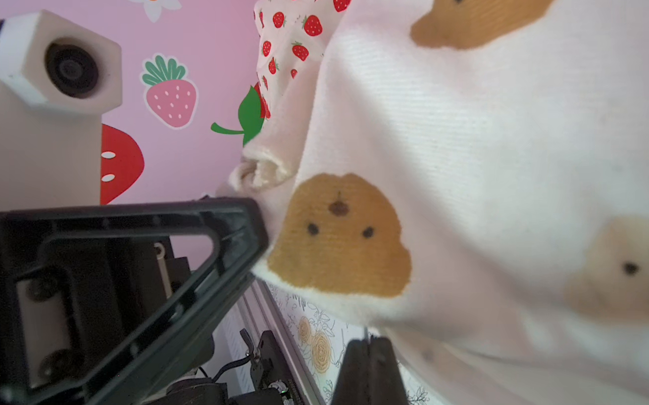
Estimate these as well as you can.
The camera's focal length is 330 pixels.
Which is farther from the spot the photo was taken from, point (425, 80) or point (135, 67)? Point (135, 67).
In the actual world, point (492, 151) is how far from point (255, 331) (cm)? Approximately 49 cm.
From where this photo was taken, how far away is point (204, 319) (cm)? Approximately 11 cm.
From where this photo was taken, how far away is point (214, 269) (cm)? Approximately 10 cm.
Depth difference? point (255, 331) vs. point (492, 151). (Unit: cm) Approximately 44 cm.
